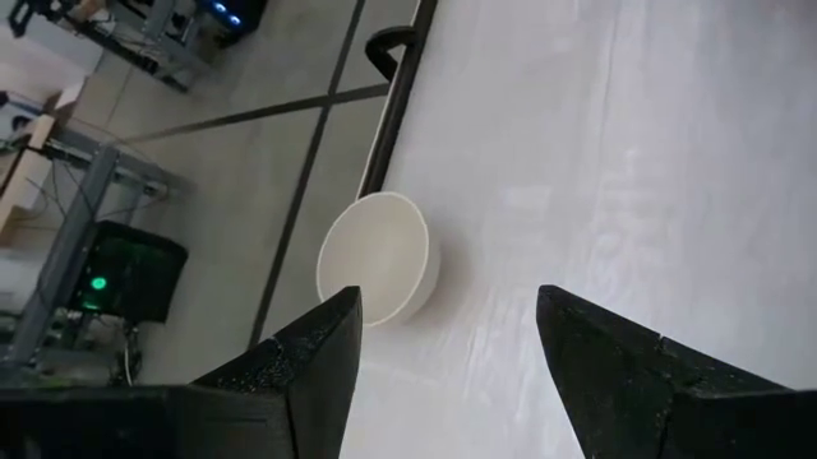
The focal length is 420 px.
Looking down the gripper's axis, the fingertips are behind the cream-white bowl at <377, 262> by 35.8cm.
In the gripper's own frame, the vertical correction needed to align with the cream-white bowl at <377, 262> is 14.5cm down.
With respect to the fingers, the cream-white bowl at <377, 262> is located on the left.
